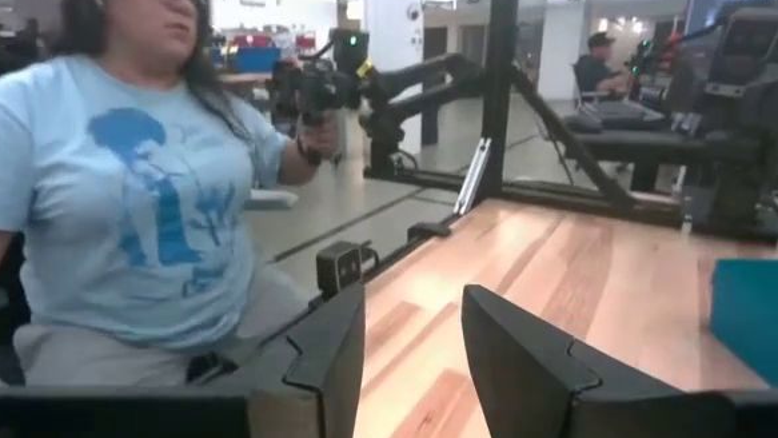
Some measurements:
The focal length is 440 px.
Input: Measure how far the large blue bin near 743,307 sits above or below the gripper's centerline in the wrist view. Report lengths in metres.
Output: Moving 0.132 m down aligns it.
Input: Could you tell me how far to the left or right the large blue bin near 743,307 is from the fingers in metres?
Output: 0.295 m to the right to line up with the large blue bin near 743,307.
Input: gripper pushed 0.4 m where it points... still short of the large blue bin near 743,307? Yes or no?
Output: no
